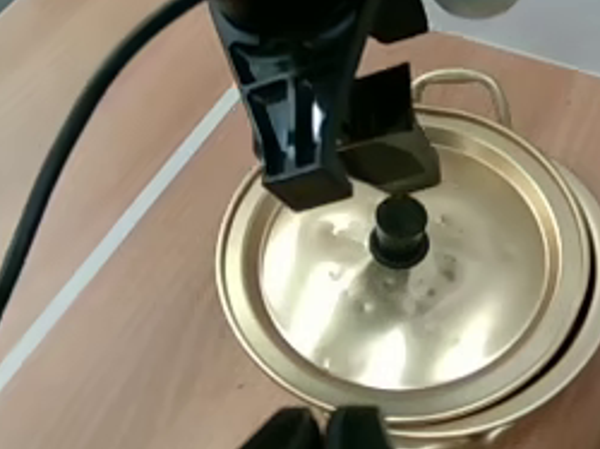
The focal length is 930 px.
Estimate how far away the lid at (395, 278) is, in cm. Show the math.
Physical size: about 16.4 cm
Edges: (243, 340), (577, 206)
Apparent size = sqrt((577 - 243)^2 + (340 - 206)^2) = 360 px
Distance = focal length * physical size / apparent size = 930 * 16.4 / 360 = 42.4 cm
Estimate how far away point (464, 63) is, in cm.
60.3
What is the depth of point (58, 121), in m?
0.614
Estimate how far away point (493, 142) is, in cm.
46.2
